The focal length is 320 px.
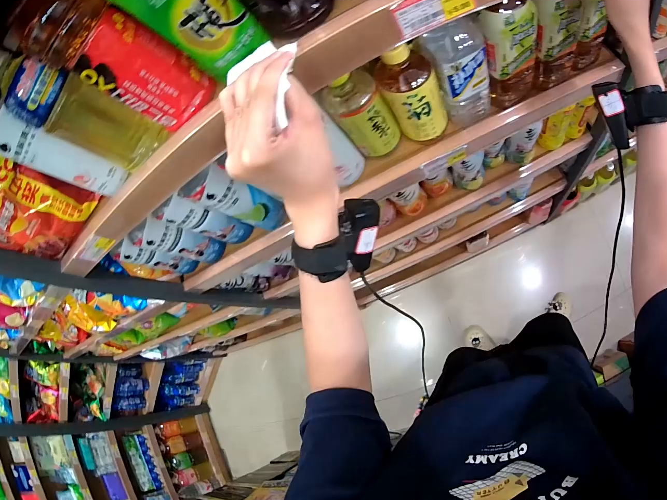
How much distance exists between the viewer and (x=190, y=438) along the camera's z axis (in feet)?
4.71

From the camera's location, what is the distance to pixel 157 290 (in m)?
0.61

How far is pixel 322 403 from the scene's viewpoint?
295 millimetres

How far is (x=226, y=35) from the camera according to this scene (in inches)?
7.42

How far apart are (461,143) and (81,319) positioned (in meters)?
0.84

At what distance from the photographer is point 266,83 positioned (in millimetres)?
187

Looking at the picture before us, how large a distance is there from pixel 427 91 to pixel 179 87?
0.827 ft

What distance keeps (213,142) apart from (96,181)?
0.497 feet

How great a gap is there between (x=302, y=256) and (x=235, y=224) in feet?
0.79

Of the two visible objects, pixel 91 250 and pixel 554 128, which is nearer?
pixel 91 250

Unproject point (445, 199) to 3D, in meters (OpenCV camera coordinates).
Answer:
(0.235, -0.104, 0.635)

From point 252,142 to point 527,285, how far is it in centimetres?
218.5

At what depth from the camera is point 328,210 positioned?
25.2 centimetres

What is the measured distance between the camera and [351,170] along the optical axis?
1.389ft

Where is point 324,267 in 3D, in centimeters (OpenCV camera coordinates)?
(-0.7, 1.4, 26.5)

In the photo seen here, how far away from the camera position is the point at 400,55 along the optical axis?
27.1cm

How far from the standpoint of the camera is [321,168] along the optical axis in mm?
230

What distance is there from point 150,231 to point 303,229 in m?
0.27

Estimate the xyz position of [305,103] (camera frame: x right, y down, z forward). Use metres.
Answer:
(-0.019, -0.101, 0.204)
